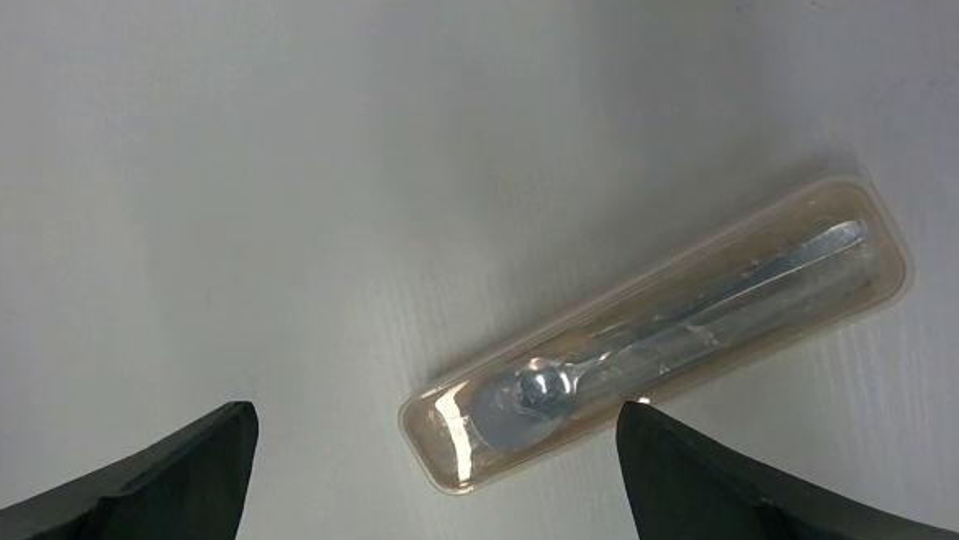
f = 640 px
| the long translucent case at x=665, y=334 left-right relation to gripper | Right. |
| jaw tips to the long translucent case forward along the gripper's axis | 8.2 centimeters. |
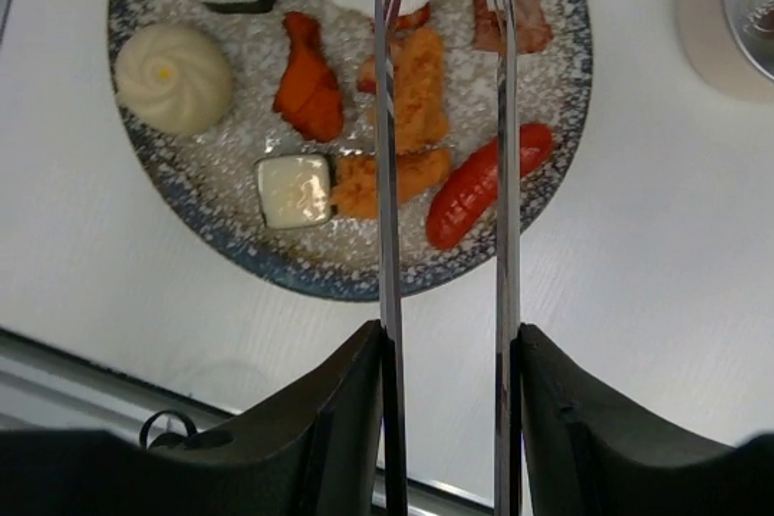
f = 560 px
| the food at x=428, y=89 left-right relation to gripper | Left. |
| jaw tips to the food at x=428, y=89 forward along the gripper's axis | 18.4 centimeters. |
